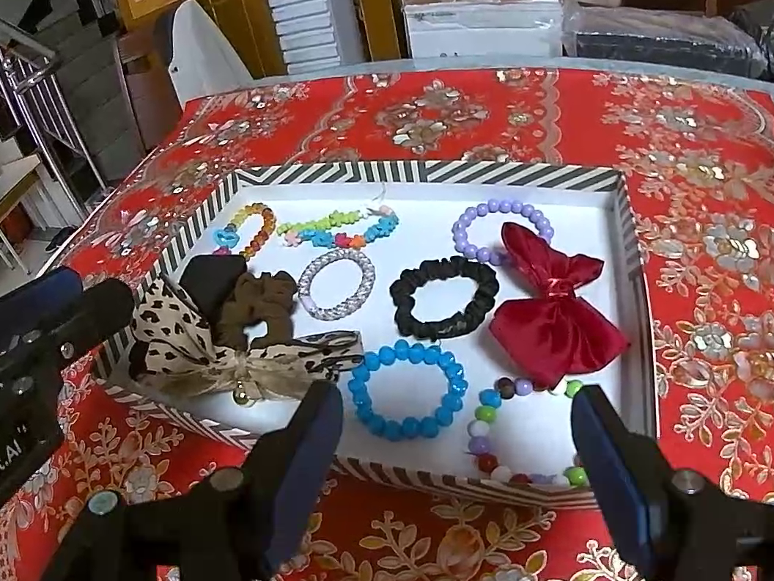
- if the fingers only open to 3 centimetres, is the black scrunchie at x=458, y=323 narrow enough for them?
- No.
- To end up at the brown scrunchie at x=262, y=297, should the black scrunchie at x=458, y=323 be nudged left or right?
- Left.
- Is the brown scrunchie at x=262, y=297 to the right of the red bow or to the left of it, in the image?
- Left.
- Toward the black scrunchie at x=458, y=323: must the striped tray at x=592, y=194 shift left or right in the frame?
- Left.
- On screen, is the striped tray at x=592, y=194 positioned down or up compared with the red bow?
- Up.
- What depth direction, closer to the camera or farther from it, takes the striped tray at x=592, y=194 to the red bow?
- Closer.
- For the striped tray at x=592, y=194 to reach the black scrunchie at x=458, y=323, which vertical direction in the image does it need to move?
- Down.
